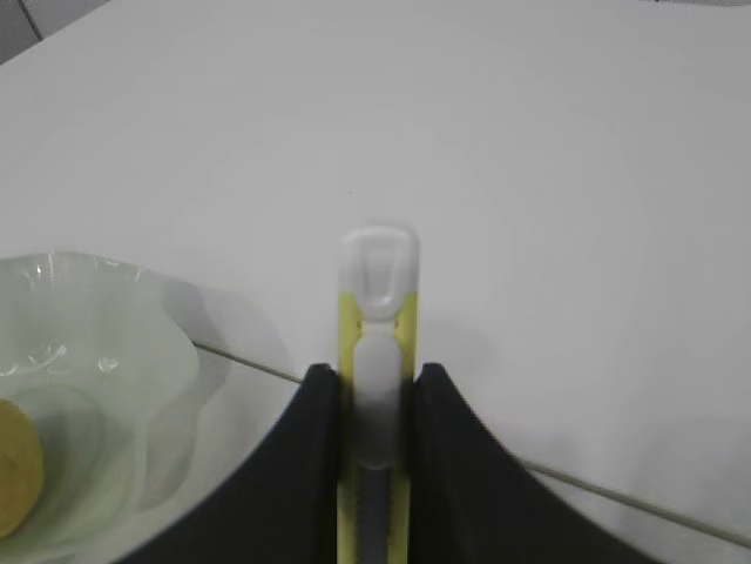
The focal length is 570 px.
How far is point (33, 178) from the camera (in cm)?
51.0
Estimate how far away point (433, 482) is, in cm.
8.6
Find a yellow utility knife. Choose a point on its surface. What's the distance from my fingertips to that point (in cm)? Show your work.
Where the fingertips would meet: at (372, 381), depth ≈ 12.1 cm
Yellow utility knife: at (379, 264), depth ≈ 10.4 cm
Ahead = object depth − fingertip depth = 10.4 − 12.1 = -1.7 cm
Right of the fingertips ≈ 0.1 cm
Down from the fingertips ≈ -2.5 cm
Total distance = √(ahead² + right² + down²) = √((-1.7)² + 0.1² + (-2.5)²) = 3.0 cm
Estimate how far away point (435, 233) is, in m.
0.41
